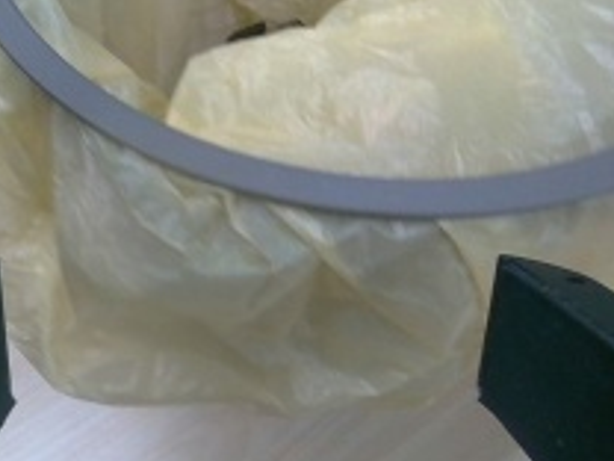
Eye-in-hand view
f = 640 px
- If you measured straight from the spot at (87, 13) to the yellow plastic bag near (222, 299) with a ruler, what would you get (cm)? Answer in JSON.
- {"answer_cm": 9.6}
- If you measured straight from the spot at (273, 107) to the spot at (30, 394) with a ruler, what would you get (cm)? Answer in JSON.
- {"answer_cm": 26.4}
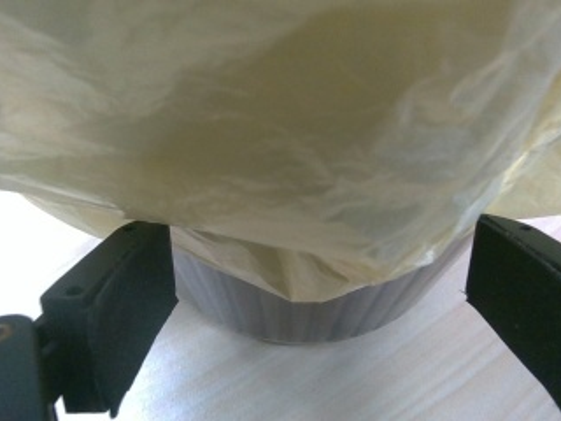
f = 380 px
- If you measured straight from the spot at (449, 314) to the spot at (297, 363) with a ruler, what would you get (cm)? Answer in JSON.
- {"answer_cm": 7.9}
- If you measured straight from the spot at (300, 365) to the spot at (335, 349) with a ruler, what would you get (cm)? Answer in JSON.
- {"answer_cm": 1.8}
